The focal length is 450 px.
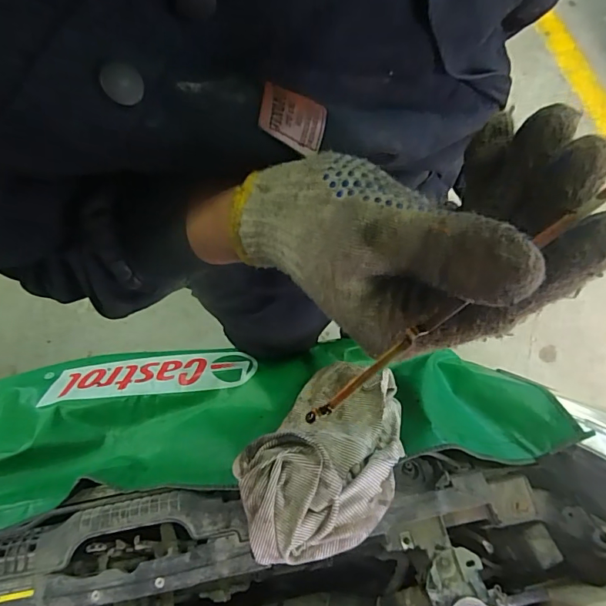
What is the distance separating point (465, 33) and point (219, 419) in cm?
62.0

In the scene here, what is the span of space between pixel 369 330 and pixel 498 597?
1.610 feet

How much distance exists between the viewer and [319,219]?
0.20 meters

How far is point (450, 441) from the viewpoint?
1.953 feet

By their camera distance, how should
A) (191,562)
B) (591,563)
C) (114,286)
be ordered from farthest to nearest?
(591,563) > (191,562) > (114,286)

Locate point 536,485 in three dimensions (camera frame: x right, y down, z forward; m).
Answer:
(0.314, 0.251, 0.629)

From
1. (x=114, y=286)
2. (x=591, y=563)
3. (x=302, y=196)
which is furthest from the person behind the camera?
(x=591, y=563)

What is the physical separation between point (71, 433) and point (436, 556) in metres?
0.57

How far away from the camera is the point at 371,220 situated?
178 mm

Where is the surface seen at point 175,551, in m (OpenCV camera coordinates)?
(-0.159, 0.309, 0.527)

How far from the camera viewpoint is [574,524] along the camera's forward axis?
1.931 feet

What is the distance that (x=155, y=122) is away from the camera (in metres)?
0.19

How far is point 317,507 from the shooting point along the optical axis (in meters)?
0.51

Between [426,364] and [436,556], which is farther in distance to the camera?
[426,364]

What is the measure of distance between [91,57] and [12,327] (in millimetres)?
1581

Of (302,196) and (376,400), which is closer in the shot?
(302,196)

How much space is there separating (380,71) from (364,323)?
0.523 ft

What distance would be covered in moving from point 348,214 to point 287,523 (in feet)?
1.42

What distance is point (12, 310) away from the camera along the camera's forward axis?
1.49 m

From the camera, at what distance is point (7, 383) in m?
0.80

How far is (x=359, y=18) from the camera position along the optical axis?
0.23 metres

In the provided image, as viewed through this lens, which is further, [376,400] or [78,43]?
[376,400]

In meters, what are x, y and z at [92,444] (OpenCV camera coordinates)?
(-0.350, 0.237, 0.707)
